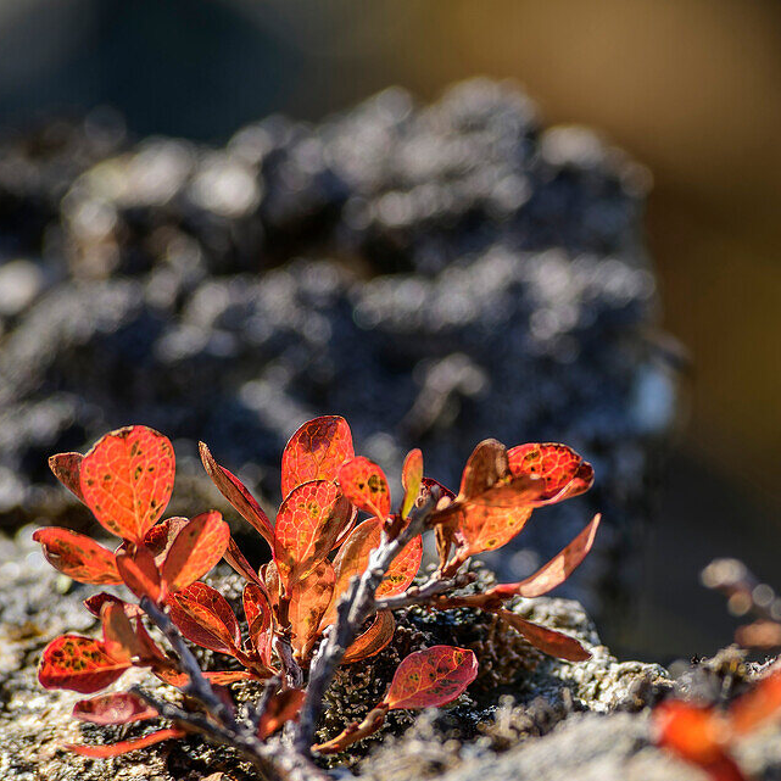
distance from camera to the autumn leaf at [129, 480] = 23.1 centimeters.
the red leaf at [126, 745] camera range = 23.9 centimeters.
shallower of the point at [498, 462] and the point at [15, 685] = The point at [498, 462].
